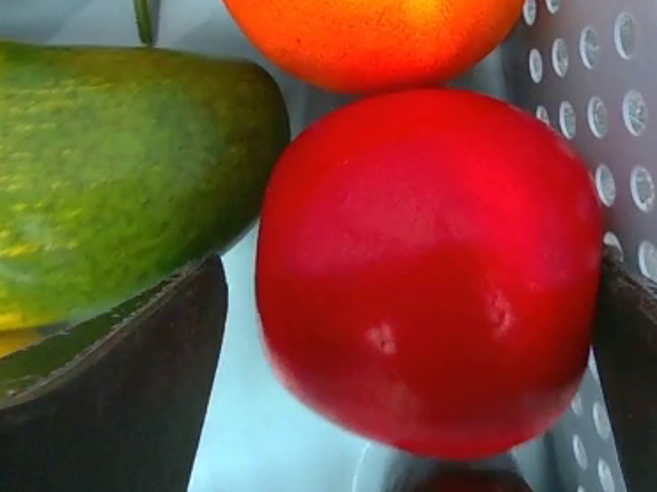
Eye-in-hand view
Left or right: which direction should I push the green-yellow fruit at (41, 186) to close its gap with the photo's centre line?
right
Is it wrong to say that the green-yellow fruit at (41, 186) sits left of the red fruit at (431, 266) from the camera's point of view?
no
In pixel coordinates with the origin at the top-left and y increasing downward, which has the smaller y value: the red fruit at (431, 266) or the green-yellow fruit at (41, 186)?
the green-yellow fruit
